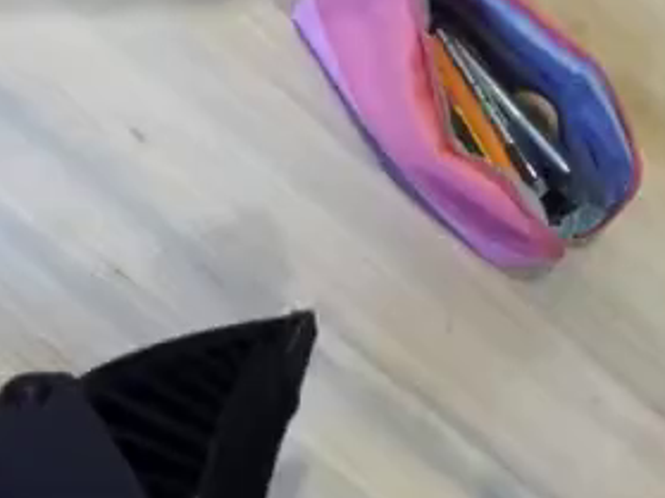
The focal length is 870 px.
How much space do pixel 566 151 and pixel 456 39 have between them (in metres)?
0.093

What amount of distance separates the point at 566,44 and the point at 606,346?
0.632ft

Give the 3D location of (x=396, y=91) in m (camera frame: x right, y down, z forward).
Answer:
(0.035, -0.085, 0.471)

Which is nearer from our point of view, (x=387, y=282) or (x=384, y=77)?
(x=384, y=77)

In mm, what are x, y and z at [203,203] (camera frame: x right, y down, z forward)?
(-69, -25, 504)

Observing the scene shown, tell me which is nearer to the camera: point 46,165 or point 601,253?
point 46,165

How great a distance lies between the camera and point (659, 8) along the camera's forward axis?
1.928ft

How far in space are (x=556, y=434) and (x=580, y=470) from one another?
0.085ft

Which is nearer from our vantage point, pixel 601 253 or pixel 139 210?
pixel 139 210

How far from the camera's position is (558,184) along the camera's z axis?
503 mm

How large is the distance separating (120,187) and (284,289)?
0.336ft

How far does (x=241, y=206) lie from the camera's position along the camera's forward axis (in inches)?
19.98

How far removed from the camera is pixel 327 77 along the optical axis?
533 mm

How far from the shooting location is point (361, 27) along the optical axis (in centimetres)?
48.6

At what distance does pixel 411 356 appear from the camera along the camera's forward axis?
503 mm

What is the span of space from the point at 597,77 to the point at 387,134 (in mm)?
125

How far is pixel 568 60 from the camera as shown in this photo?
44.7cm

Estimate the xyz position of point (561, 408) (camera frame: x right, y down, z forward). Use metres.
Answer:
(0.137, 0.097, 0.510)

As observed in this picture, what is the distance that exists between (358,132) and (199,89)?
93 mm

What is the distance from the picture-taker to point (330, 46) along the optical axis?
0.513m

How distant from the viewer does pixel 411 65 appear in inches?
17.89
